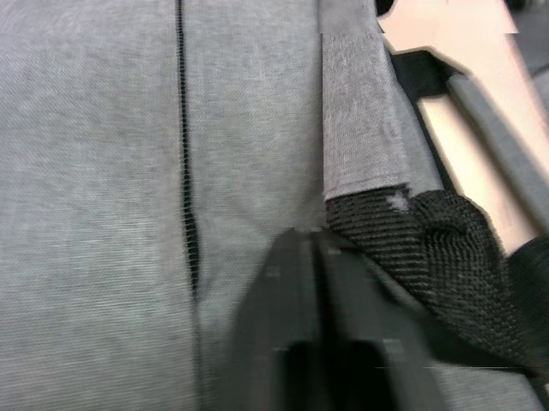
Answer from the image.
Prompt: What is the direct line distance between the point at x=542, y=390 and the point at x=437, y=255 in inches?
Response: 1.7

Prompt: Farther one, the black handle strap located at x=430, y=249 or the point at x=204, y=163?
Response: point at x=204, y=163

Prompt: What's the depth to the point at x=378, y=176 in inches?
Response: 3.5

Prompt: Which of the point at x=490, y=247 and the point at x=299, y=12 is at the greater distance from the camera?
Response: point at x=299, y=12

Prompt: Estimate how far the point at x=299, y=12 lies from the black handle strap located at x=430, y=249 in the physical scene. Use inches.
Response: 4.3

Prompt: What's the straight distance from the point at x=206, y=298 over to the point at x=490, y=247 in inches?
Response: 2.9

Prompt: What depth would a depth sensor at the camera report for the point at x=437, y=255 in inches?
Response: 3.2

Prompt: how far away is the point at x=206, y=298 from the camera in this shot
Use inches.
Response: 3.4

